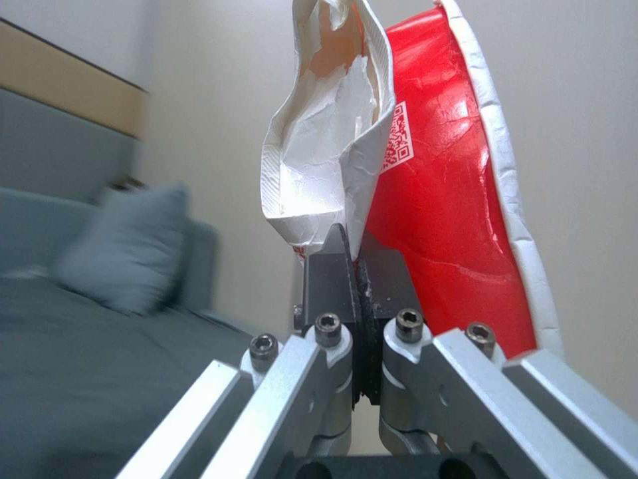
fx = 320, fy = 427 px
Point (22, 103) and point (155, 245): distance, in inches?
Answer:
32.9
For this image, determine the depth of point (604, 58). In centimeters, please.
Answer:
62.5
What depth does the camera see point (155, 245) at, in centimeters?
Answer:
121.4
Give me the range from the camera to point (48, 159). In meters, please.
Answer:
1.470
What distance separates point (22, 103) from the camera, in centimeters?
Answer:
140.1
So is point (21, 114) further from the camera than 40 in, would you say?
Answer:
Yes.
